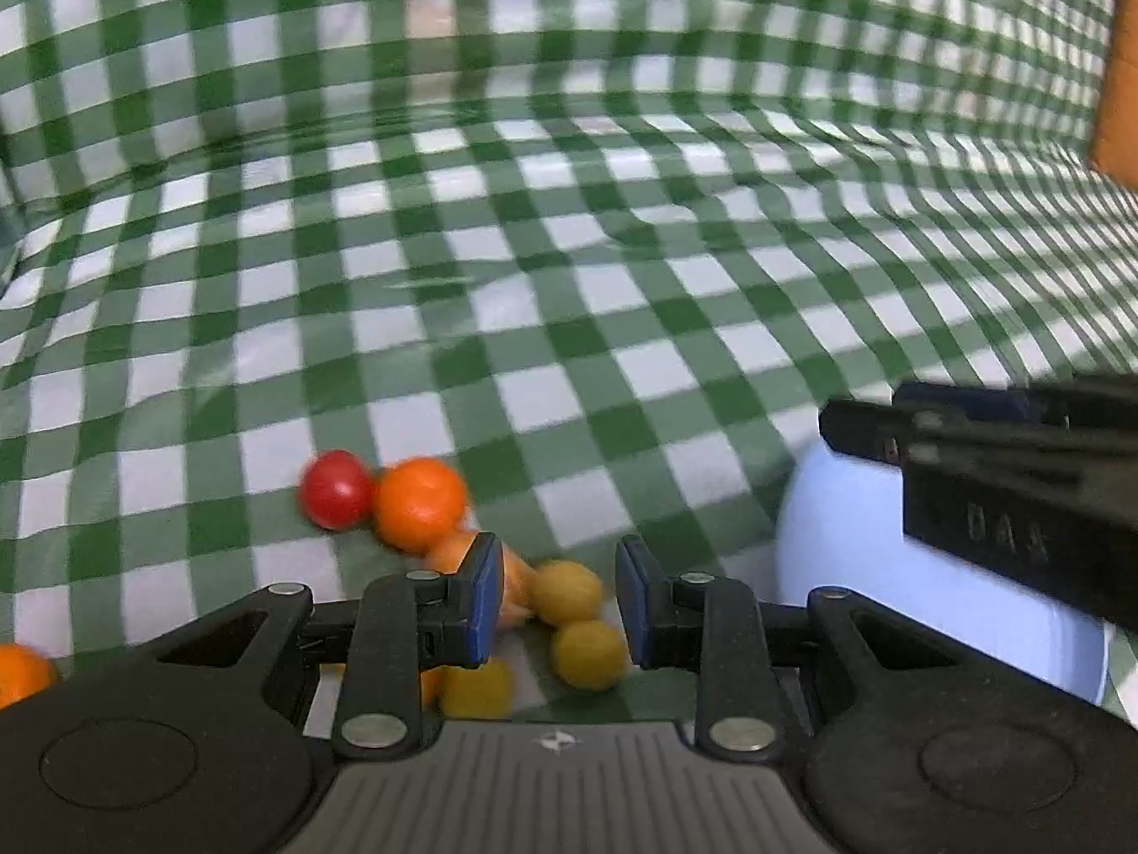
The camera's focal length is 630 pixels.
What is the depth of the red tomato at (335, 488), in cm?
24.3
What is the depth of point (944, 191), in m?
0.492
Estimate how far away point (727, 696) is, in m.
0.066
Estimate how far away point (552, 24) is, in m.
0.397
